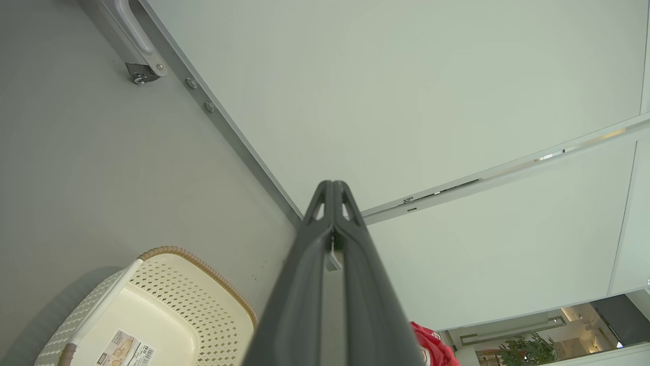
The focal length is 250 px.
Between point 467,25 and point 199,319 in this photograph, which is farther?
point 467,25

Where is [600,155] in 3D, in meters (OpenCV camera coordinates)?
(0.883, -0.065, 0.750)

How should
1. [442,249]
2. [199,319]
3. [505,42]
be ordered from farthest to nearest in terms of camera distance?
1. [442,249]
2. [505,42]
3. [199,319]

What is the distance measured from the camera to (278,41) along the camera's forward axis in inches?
25.43

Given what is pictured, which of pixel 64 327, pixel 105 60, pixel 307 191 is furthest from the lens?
pixel 307 191

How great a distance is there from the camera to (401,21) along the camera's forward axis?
23.65 inches

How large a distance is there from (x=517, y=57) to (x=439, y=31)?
8.65 inches

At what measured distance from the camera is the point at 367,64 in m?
0.664

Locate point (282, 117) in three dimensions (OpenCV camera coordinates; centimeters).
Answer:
(-13.3, -17.9, 76.6)

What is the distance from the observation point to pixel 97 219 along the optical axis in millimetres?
434

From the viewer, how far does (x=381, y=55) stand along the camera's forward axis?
649 mm

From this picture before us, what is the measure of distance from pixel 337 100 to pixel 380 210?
447 mm

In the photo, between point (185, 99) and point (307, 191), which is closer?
point (185, 99)

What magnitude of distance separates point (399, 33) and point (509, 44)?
279 mm

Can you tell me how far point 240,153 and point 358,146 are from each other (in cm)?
42.1

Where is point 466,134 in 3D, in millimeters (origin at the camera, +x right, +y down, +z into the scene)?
(435, -125, 757)

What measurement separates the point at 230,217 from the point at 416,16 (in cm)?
73.1

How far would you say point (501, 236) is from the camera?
0.959 meters

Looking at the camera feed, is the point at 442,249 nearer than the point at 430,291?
Yes

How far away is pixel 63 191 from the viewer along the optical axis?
15.76 inches

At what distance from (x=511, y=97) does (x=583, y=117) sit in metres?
0.243

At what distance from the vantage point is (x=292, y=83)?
0.705 metres

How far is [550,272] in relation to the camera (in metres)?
1.052
